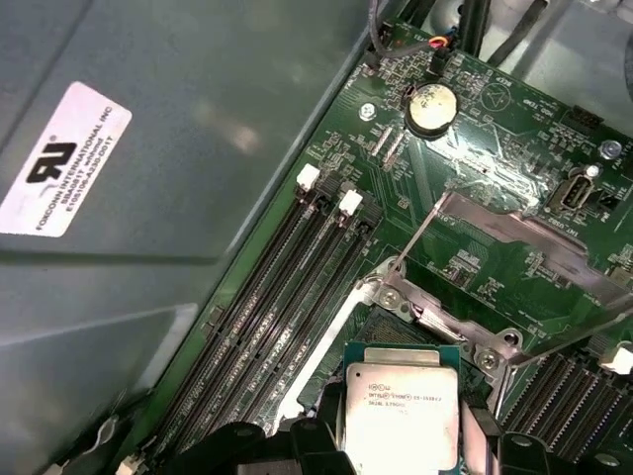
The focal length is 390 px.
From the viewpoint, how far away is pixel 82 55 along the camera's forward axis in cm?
6.2

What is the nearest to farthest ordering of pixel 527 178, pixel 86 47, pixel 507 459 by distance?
pixel 86 47 → pixel 507 459 → pixel 527 178

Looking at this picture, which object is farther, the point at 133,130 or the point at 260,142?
the point at 260,142

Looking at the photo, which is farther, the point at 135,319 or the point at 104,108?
the point at 135,319

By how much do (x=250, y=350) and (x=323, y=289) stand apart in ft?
0.145

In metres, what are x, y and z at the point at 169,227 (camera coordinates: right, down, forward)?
(-0.043, -0.005, 0.117)

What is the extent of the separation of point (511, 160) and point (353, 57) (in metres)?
0.081

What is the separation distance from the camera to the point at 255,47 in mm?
103

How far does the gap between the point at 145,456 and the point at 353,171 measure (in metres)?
0.155

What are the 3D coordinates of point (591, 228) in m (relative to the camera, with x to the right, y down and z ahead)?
(0.113, -0.007, 0.158)

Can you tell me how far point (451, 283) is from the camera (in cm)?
16.5

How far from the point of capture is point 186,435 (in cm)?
18.0

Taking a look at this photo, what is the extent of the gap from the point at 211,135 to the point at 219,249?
0.063 meters

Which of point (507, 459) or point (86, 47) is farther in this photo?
point (507, 459)

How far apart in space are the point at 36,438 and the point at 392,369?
121 millimetres

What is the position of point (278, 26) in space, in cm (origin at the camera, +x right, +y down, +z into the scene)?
(-1.0, -6.0, 10.7)

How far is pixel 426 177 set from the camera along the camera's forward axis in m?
0.168

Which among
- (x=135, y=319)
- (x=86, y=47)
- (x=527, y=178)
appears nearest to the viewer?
(x=86, y=47)

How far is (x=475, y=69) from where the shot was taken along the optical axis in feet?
0.549

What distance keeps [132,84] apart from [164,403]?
0.155 metres

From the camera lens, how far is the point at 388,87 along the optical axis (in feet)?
0.565

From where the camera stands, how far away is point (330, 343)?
0.171 metres

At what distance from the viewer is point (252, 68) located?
0.354 feet
